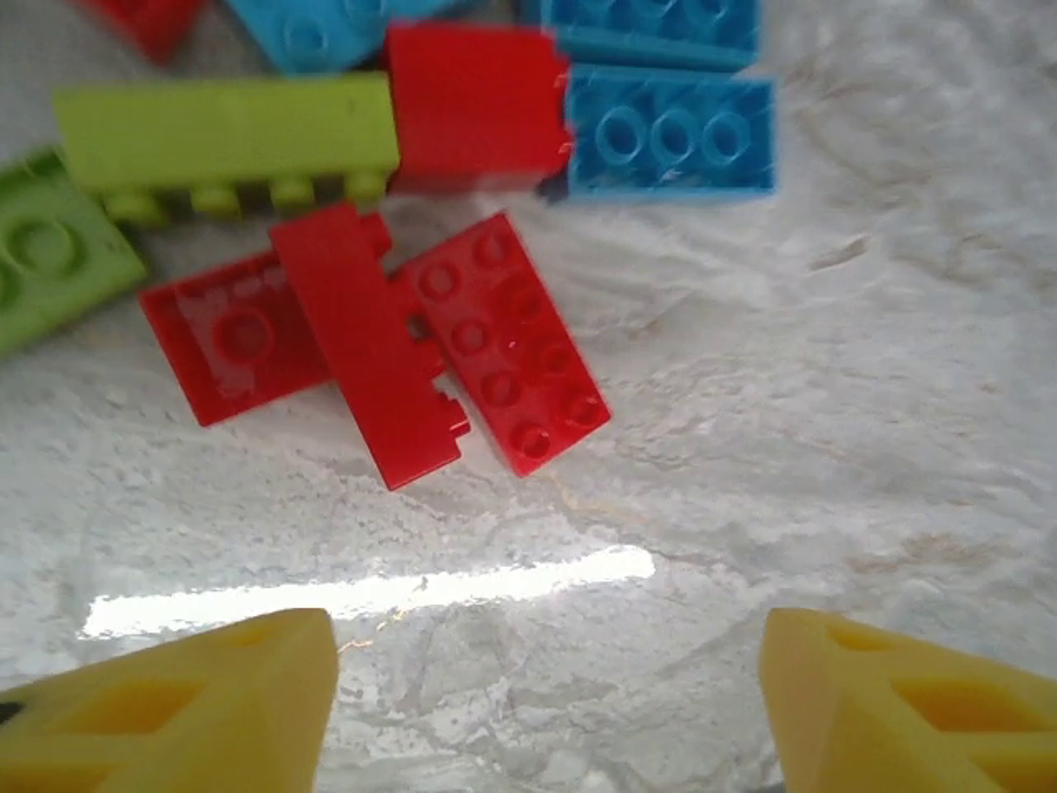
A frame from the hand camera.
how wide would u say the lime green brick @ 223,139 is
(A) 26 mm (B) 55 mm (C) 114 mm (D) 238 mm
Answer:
A
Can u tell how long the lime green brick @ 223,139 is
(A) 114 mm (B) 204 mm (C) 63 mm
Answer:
C
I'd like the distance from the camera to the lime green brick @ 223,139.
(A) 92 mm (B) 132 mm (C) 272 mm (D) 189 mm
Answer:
B
